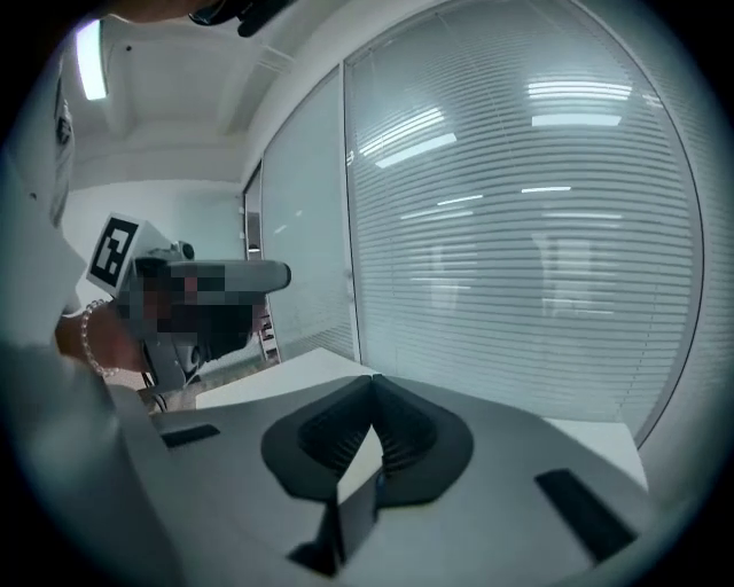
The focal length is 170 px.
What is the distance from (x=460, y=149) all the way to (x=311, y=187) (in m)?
0.674

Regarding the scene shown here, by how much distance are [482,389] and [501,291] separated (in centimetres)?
28.9

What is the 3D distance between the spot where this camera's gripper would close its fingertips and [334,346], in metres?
0.778

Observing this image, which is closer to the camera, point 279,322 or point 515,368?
point 515,368

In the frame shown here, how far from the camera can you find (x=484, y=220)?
35.6 cm

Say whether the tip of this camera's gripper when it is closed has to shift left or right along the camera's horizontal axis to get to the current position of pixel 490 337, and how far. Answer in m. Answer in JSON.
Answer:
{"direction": "right", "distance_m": 0.323}

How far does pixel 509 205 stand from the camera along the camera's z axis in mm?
309

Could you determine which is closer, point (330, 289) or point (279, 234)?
point (330, 289)

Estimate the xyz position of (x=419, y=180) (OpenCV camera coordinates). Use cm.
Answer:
(14.8, -32.2, 44.3)

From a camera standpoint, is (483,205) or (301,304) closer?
(483,205)

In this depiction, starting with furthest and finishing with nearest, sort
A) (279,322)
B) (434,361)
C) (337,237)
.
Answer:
(279,322), (337,237), (434,361)

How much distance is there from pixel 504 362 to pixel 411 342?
0.285 metres

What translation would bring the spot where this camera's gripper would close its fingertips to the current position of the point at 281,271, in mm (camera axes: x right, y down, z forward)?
(-65, -70, 29)

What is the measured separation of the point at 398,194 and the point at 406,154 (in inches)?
5.23

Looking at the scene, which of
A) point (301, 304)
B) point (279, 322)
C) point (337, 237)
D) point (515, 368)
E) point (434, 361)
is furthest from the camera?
point (279, 322)

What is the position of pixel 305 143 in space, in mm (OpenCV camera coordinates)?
(-342, -806, 747)

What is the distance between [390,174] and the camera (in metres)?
0.497

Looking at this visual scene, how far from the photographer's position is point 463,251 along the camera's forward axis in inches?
15.90

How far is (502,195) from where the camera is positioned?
31.4 cm

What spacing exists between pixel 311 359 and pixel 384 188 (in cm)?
75.9

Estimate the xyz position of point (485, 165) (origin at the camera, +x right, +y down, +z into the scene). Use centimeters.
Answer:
(28.8, -30.8, 32.0)

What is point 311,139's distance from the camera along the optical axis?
0.712 metres

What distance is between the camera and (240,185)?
1695 millimetres

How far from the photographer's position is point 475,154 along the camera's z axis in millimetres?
328

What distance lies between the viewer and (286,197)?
0.935 meters

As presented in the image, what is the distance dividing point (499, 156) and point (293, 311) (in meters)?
1.213

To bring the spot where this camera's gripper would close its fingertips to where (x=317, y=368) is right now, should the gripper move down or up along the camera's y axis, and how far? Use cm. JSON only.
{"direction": "down", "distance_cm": 26.9}
